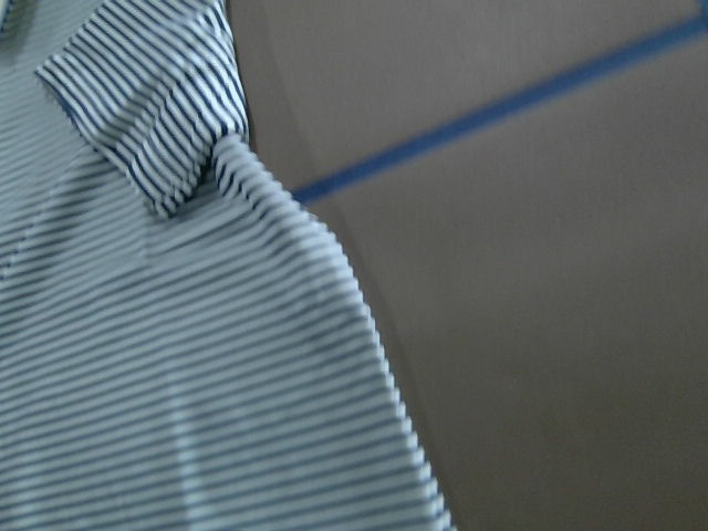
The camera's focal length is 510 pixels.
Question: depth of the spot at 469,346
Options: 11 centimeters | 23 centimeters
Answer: 23 centimeters

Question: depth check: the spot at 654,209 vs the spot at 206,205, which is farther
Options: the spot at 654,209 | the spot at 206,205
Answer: the spot at 206,205

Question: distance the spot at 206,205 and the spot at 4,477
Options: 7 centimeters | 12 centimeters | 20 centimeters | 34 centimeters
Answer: 20 centimeters

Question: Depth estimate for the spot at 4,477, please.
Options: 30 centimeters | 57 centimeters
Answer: 30 centimeters

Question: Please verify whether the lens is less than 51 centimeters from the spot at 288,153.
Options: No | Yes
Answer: Yes

